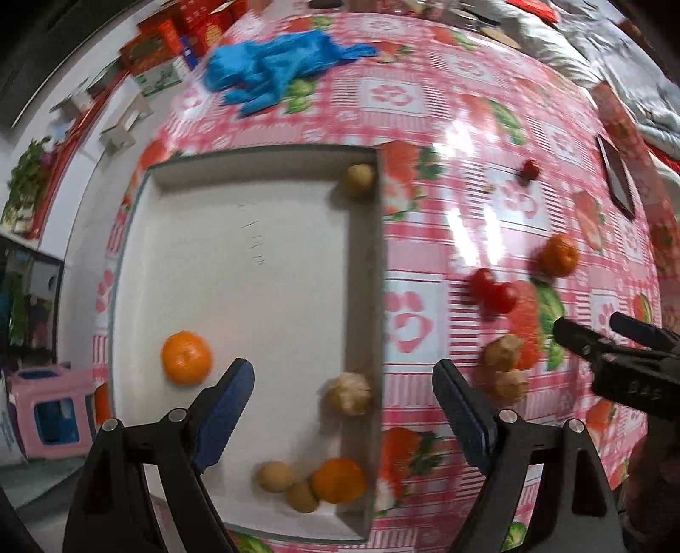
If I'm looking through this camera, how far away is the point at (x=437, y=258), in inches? around 7.7 in
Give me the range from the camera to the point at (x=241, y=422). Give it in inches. around 6.6 in
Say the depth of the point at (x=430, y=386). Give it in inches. around 6.9 in
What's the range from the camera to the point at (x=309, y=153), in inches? around 7.2 in
